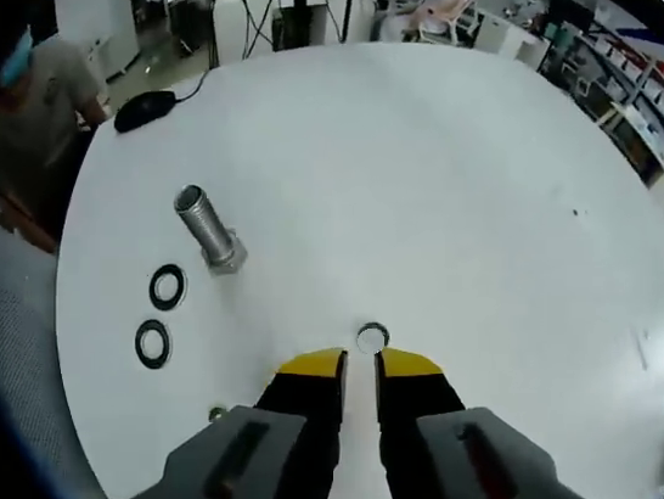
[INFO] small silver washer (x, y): [370, 337]
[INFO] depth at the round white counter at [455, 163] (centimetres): 23
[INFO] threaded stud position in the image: [208, 229]
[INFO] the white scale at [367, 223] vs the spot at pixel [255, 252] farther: white scale not found
